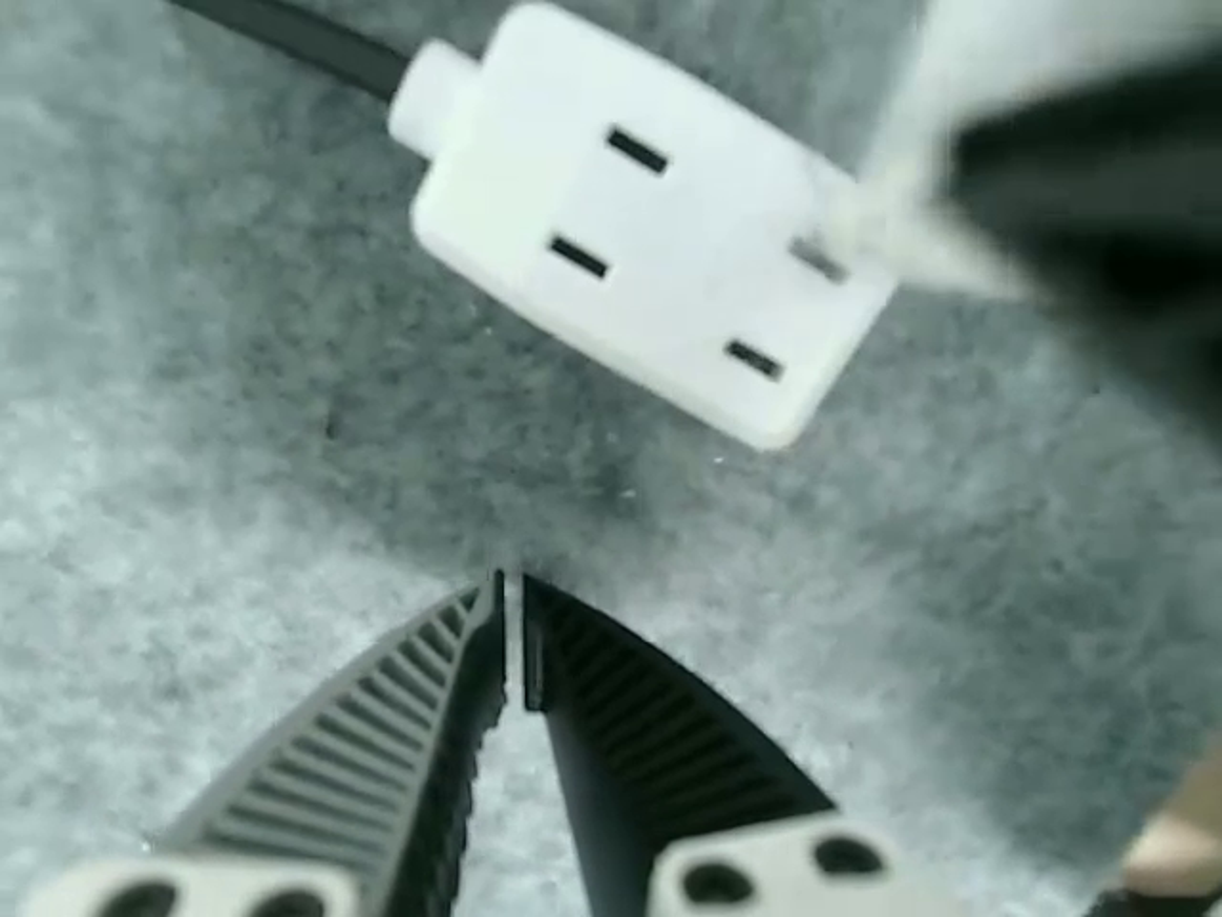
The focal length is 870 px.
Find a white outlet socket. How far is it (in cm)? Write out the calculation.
Pixel: (648, 230)
Opposite edges: (407, 72), (855, 350)
Size in pixels = sqrt((855 - 407)**2 + (350 - 72)**2) = 527 px
Actual size ~ 5.3 cm
Depth = focal length * actual size / size in pixels = 870 * 5.3 / 527 = 8.7 cm
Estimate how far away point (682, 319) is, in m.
0.087
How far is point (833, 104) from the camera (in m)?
0.096
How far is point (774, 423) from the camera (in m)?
0.089
